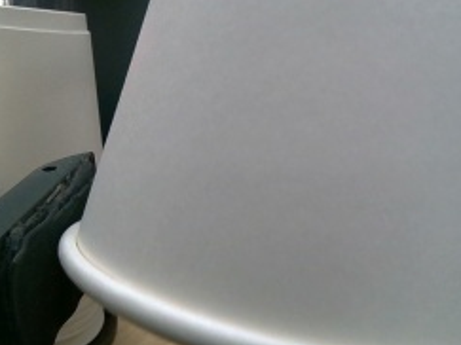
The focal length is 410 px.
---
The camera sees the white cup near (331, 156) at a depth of 58 millimeters.
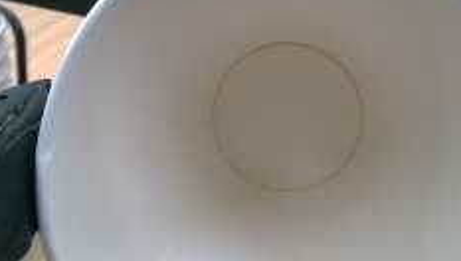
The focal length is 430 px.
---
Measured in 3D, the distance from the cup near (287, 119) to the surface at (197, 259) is 41 millimeters.
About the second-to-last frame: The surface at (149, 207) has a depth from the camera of 66 millimeters.
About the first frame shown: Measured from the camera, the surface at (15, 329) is 70 millimeters away.
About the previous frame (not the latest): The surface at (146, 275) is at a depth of 64 millimeters.
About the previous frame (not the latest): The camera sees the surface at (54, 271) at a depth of 79 millimeters.
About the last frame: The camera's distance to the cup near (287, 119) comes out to 109 millimeters.
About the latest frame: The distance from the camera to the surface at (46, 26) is 533 millimeters.
